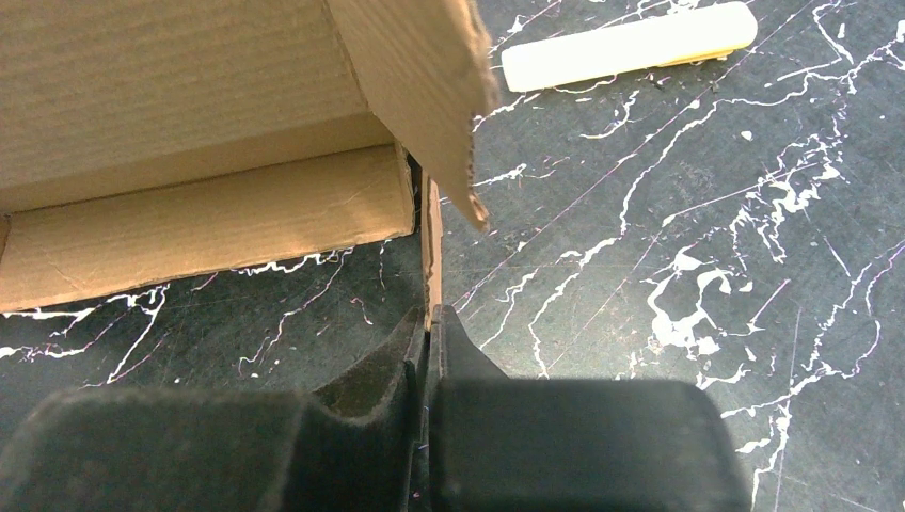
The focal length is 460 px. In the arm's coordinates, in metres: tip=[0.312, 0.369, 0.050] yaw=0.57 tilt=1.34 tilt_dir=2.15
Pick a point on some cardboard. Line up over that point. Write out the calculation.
Cardboard: pixel (171, 196)
Where the gripper would land: (435, 342)
Gap right in the picture ≈ -0.094 m
Gap up in the picture ≈ 0.046 m
Picture right, in the arm's axes = (cos(yaw), sin(yaw)) = (cos(0.57), sin(0.57)) = (0.842, 0.540)
Picture up, in the arm's axes = (-sin(yaw), cos(yaw)) = (-0.540, 0.842)
Move = gap right × picture right + gap up × picture up = -0.094 × (0.842, 0.540) + 0.046 × (-0.540, 0.842) = (-0.104, -0.012) m
Target = tip + move = (0.312, 0.369) + (-0.104, -0.012) = (0.208, 0.357) m
Length of the move = √((-0.104)² + (-0.012)²) = 0.105 m
Lined up already (within 0.02 m)? 0.105 ≥ 0.02, so no
